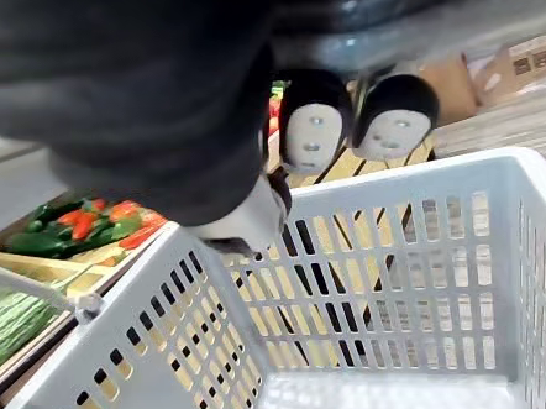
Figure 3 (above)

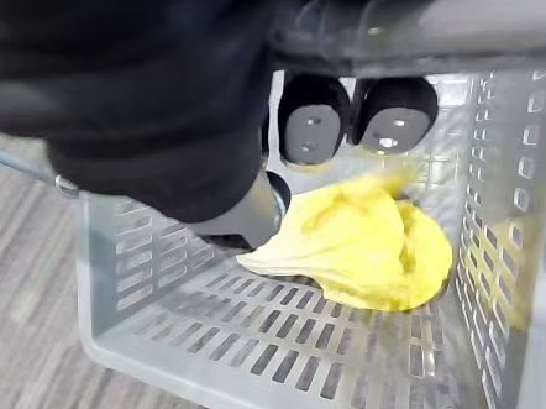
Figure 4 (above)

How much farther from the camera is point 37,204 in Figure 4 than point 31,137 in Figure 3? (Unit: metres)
0.725 m

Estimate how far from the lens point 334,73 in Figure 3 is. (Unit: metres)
~0.085 m

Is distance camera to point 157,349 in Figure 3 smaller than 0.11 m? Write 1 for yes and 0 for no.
0

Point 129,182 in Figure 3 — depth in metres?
~0.068 m

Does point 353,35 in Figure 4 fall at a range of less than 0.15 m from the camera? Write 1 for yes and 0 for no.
1

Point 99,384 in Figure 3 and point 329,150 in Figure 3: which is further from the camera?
Point 99,384 in Figure 3

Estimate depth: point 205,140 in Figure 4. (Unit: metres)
~0.066 m

